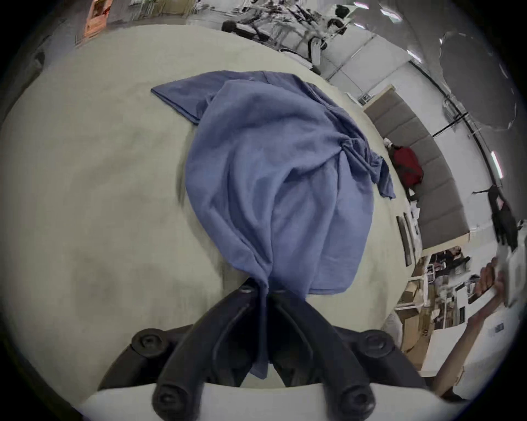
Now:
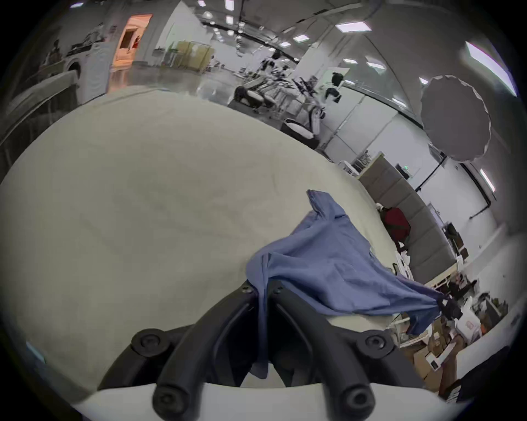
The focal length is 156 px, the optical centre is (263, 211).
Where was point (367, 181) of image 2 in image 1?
[374, 113]
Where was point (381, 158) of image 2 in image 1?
[391, 92]
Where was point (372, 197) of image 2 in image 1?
[380, 131]
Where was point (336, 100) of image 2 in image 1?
[340, 32]
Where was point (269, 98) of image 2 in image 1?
[263, 31]
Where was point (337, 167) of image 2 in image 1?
[338, 91]
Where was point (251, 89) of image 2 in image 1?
[241, 23]
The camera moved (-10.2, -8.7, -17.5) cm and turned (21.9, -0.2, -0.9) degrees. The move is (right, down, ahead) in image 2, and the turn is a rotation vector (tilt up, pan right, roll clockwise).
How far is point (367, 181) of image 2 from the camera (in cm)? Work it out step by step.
Match in image 1: (374, 113)
Lens distortion: too large to triangulate
Estimated depth ≈ 124.1 cm
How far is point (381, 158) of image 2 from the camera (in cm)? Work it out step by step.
Match in image 1: (391, 92)
Lens distortion: too large to triangulate
Estimated depth ≈ 114.0 cm
